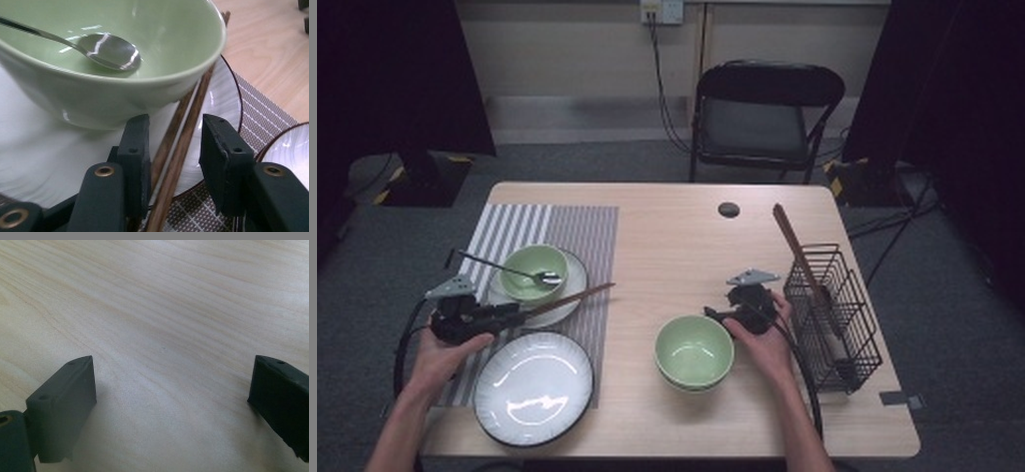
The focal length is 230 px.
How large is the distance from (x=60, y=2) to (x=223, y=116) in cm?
12.9

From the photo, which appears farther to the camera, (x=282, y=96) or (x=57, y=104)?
(x=282, y=96)

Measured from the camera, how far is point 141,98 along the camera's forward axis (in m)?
0.095

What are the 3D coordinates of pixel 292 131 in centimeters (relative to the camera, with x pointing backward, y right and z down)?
(-13.8, 8.2, 0.9)

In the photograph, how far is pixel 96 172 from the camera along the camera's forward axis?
2.73 inches

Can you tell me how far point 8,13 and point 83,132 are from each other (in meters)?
0.077

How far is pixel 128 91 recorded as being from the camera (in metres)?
0.088

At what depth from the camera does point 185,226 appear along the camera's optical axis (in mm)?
130

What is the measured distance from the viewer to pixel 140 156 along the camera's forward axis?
7.3cm

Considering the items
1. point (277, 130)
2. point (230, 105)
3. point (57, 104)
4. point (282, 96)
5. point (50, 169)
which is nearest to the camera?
point (57, 104)

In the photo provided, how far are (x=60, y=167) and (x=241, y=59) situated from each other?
208mm

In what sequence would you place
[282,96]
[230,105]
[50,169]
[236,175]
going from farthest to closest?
1. [282,96]
2. [230,105]
3. [50,169]
4. [236,175]

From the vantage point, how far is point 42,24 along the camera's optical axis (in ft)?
0.474

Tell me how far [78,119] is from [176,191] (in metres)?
0.057

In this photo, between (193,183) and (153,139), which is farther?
(153,139)

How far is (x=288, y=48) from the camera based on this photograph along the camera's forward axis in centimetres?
28.9

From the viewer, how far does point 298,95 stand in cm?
23.4

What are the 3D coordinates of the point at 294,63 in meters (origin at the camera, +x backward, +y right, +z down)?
(-0.271, 0.163, -0.061)

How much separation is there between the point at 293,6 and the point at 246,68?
0.236 meters

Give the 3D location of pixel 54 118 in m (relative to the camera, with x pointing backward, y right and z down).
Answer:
(-0.152, -0.066, 0.002)

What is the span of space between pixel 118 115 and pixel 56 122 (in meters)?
0.073

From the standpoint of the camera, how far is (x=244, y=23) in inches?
11.98

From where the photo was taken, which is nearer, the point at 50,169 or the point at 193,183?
the point at 193,183
